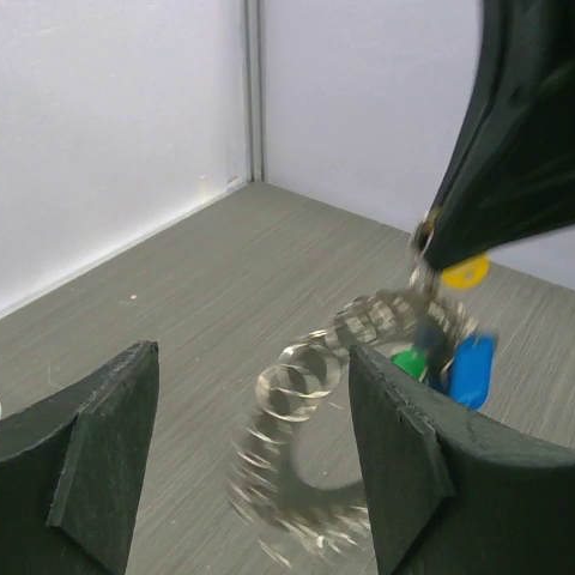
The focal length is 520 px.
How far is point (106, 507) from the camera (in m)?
0.097
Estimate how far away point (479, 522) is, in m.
0.060
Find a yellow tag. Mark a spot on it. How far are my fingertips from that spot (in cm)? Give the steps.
Where the fingertips would meet: pixel (252, 353), depth ≈ 14.9 cm
Yellow tag: pixel (464, 274), depth ≈ 24.1 cm
Forward = object depth − fingertip depth = 24.1 − 14.9 = 9.2 cm
Right of the fingertips ≈ 9.7 cm
Down from the fingertips ≈ -2.5 cm
Total distance = √(forward² + right² + down²) = √(9.2² + 9.7² + (-2.5)²) = 13.6 cm
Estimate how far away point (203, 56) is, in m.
0.840
